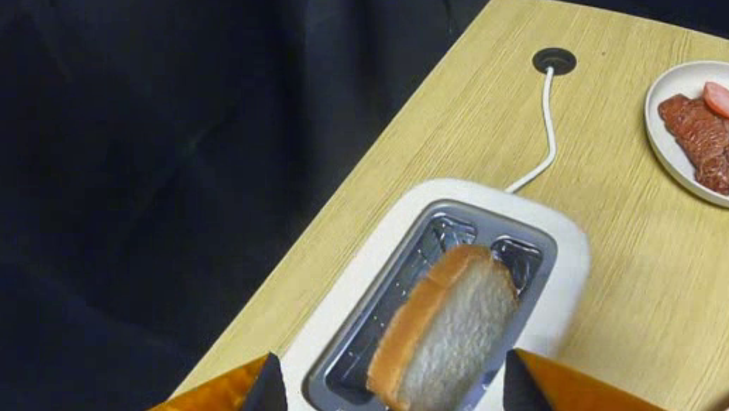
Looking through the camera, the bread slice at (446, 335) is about 17.8 cm away.
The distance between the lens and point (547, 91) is 49.7 cm.
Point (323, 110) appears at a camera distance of 92.8 cm.
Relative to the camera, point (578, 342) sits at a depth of 34.1 cm.
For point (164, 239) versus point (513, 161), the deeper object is point (164, 239).
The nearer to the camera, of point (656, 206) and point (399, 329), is point (399, 329).
